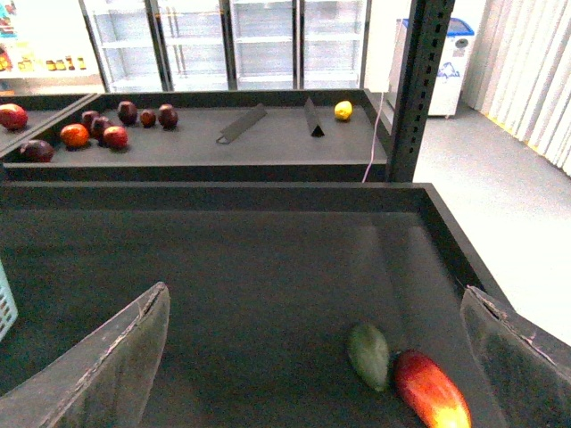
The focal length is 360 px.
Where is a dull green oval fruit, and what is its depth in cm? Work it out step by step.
Location: (370, 354)
Opposite edges: (363, 323), (375, 390)
Size in pixels = √((375 − 363)² + (390 − 323)²) = 68 px
Real size ≈ 9.0 cm
Distance = focal length × real size ÷ size in pixels = 360 × 9.0 ÷ 68 = 47.6 cm
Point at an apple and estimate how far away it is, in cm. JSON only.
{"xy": [430, 390], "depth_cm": 42.9}
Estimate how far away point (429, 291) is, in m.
0.64
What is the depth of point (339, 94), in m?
1.51
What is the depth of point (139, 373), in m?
0.08
